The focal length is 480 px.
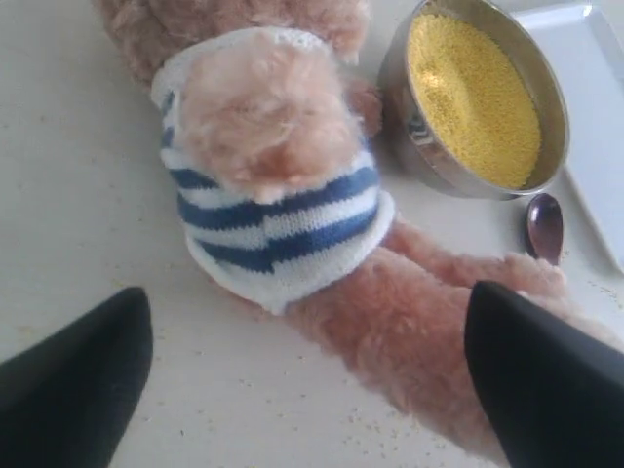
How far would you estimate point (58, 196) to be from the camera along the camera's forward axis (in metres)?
0.232

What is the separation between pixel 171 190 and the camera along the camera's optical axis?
257mm

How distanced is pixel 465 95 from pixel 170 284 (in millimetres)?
231

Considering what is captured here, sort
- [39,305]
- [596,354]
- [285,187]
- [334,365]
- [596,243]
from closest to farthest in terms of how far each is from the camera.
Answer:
[596,354] < [285,187] < [39,305] < [334,365] < [596,243]

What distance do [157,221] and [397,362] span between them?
14.3 centimetres

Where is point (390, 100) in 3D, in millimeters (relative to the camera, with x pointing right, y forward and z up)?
(50, 300, 70)

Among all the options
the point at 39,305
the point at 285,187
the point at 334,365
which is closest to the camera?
the point at 285,187

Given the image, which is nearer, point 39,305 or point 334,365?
point 39,305

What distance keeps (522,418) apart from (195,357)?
18.1 cm

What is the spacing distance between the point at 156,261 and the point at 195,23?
0.116m

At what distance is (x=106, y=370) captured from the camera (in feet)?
0.295

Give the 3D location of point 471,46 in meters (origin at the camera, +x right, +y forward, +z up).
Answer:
(0.115, 0.344, 0.118)

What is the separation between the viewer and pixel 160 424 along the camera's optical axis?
225 mm

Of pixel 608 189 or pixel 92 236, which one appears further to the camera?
pixel 608 189

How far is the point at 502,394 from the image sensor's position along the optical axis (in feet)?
0.319

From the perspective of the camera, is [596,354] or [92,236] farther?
[92,236]

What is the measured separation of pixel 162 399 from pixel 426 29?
10.56 inches

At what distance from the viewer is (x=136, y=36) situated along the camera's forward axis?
20.3cm

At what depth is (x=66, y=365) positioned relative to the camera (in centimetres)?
7.8

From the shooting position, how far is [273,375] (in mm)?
255

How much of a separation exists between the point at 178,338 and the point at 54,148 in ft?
0.365

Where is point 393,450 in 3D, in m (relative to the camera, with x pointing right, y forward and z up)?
(0.047, 0.275, -0.135)

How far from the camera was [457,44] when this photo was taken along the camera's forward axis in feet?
1.107
